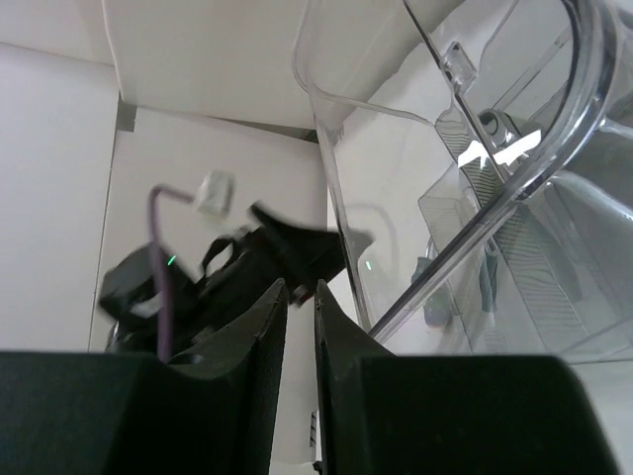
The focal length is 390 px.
The photo places the point at (213, 47) at a depth of 707 millimetres.
The distance separating the point at (213, 113) and the point at (23, 178) is roughly 434 millimetres.
The point at (170, 47) lies at roughly 707 millimetres from the camera.
Between the point at (165, 17) and the point at (48, 48), the more distant from the lens is the point at (48, 48).
Between the point at (213, 113) and the point at (23, 178), the one that lies farther from the camera is the point at (213, 113).
